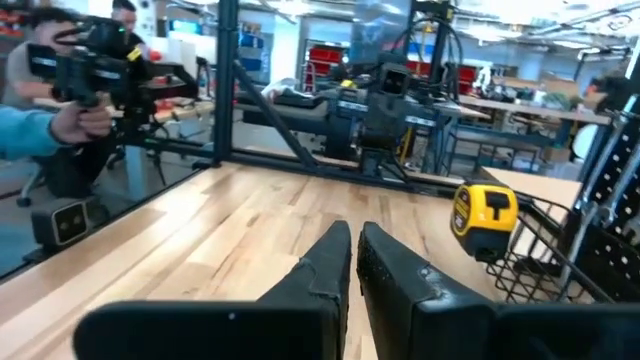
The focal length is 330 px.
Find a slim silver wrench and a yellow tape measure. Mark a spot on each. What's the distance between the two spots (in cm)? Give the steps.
Slim silver wrench: pixel (607, 209), depth ≈ 39.0 cm
Yellow tape measure: pixel (485, 200), depth ≈ 36.8 cm
Difference in the image plane ≈ 16.1 cm
Depth difference = 39.0 - 36.8 = 2.2 cm
Distance = √(difference in the image plane² + depth difference²) = √(16.1² + 2.2²) = 16.2 cm
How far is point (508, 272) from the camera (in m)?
0.473
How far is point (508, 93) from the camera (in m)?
2.468
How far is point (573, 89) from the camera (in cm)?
235.6
